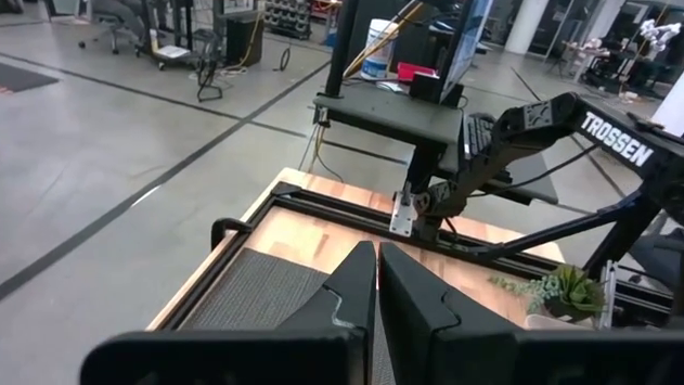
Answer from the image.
<question>Determine the distance from the point at (218, 178) to the point at (472, 215). Use m. Leave out the unit.</question>
<answer>1.78</answer>
<question>What distance is the point at (477, 29) from the camera at in m? Leave out the unit.</question>
<answer>1.25</answer>
<question>Which object lies further away from the lens, the point at (505, 127) or the point at (619, 69)?</question>
<answer>point at (619, 69)</answer>
<question>What's the depth of the point at (472, 215) in this frame in m? Leave out the unit.</question>
<answer>2.47</answer>
<question>Is the separation between the point at (404, 74) and the camera under 0.96 metres? Answer yes or no.</question>
<answer>No.</answer>
<question>Using depth, how far is the point at (619, 69) from the point at (477, 29) in m? Leave out the unit.</question>
<answer>5.75</answer>
<question>Say which is more distant from the camera: the point at (75, 50) or the point at (218, 178).</question>
<answer>point at (75, 50)</answer>
<question>Taking depth into account, what's the distance between the point at (505, 127) and the point at (404, 74) in m? Leave out the unit.</question>
<answer>0.91</answer>
